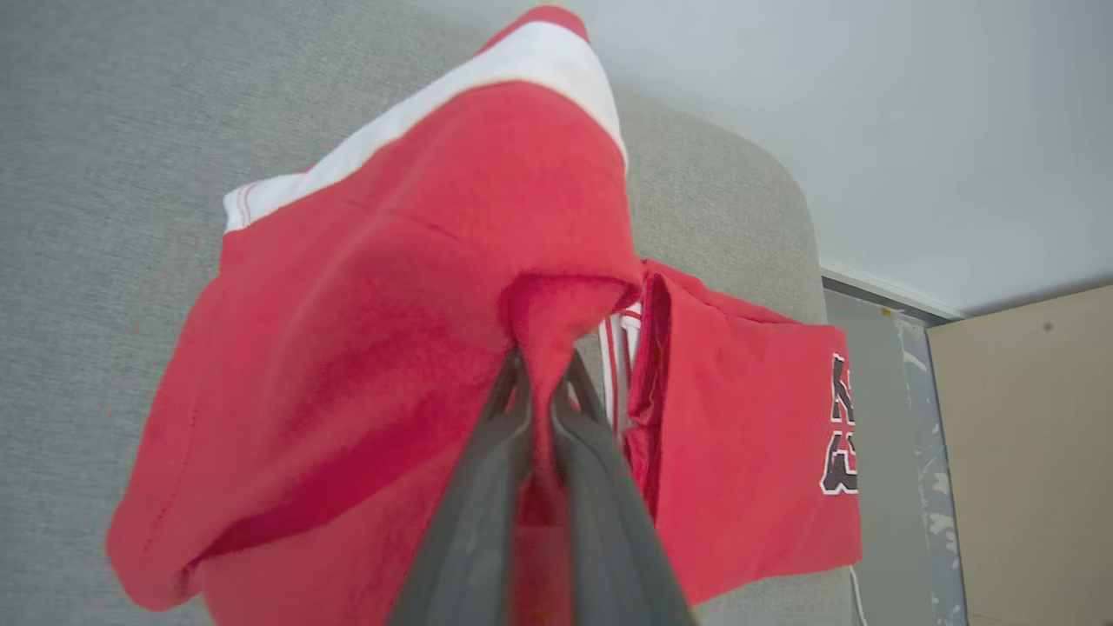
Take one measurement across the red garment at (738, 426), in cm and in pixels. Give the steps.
Real span: about 17.1 cm
Endpoints: (730, 297), (748, 581)
Span in the image = sqrt((748 - 730)^2 + (581 - 297)^2) = 285 px
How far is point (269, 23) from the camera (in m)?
0.221
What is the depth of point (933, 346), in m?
0.933
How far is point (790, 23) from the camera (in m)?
0.382
